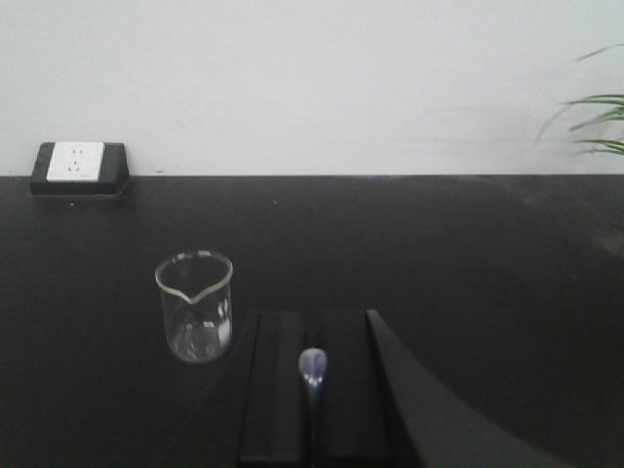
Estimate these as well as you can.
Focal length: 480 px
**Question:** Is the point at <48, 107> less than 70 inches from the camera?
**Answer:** Yes.

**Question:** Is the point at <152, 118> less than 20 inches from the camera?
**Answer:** No.

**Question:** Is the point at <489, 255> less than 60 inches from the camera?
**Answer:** Yes.

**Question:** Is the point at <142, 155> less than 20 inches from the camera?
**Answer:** No.

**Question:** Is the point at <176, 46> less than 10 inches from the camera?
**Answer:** No.

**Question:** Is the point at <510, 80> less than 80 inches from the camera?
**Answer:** Yes.

